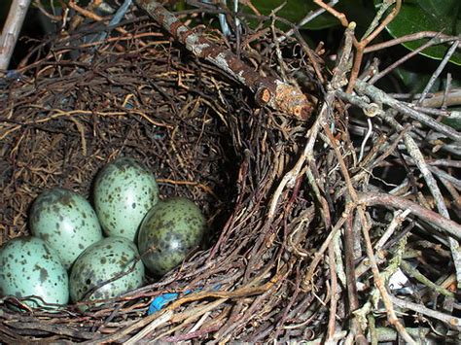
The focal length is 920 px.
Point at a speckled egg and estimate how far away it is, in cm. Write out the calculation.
Position in the image: (124, 196)
Edges: (117, 235), (130, 158)
Apparent span = √((130 - 117)² + (235 - 158)²) = 78 px
Physical span ≈ 3.8 cm
Distance = focal length × physical span / apparent span = 920 × 3.8 / 78 = 44.8 cm
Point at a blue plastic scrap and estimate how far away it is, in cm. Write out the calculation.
Position in the image: (169, 298)
Edges: (149, 306), (220, 284)
Apparent span = √((220 - 149)² + (306 - 284)²) = 74 px
Physical span ≈ 2.8 cm
Distance = focal length × physical span / apparent span = 920 × 2.8 / 74 = 34.8 cm
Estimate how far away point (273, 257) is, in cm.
33.9
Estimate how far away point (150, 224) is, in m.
0.43
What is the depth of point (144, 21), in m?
0.43
